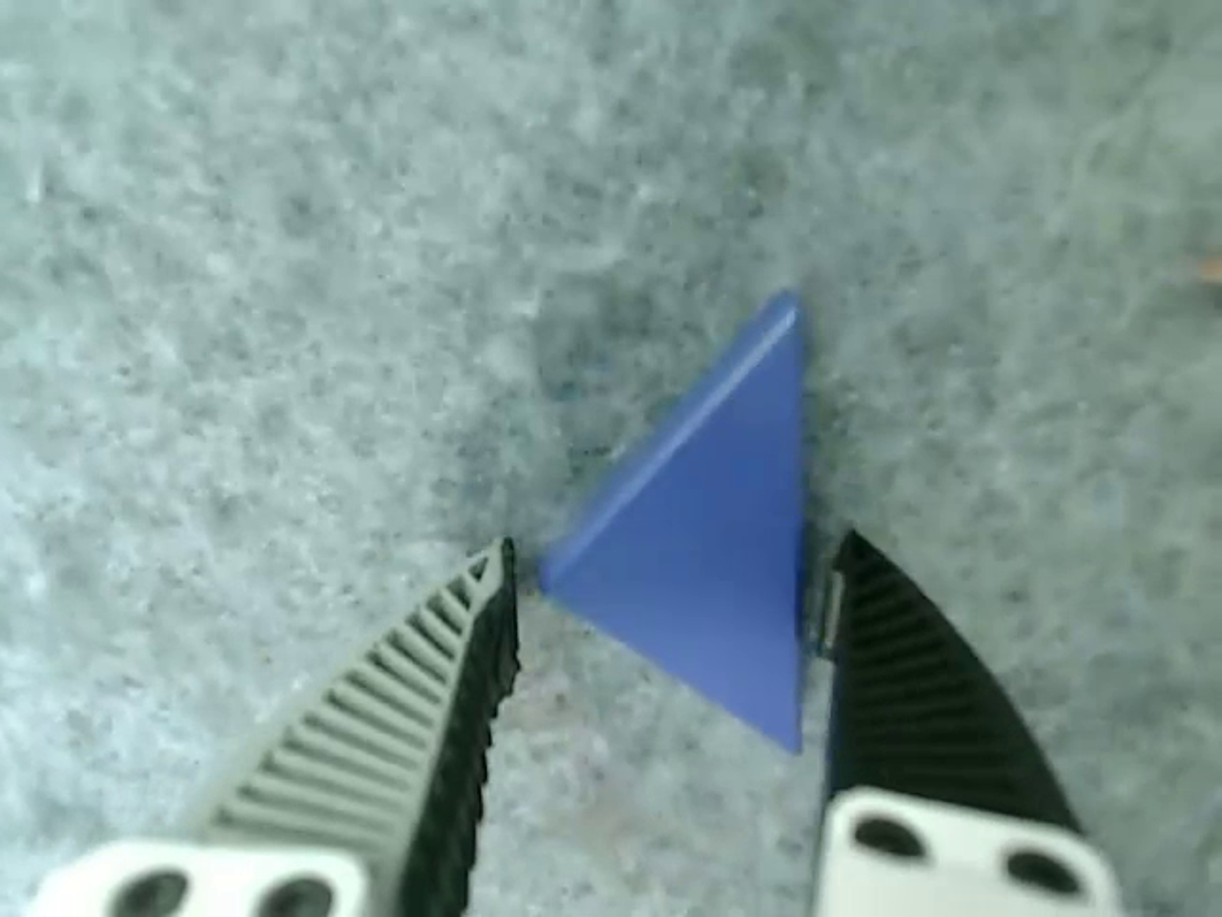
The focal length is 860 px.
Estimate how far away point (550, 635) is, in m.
0.13
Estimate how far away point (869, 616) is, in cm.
10.3
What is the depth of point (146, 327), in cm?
11.1
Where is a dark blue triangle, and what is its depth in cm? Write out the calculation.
Position in the image: (707, 537)
Endpoints: (578, 516), (807, 521)
Span in the image = √((807 − 578)² + (521 − 516)²) = 229 px
Real span ≈ 3.0 cm
Depth = focal length × real span / span in the image = 860 × 3.0 / 229 = 11.3 cm
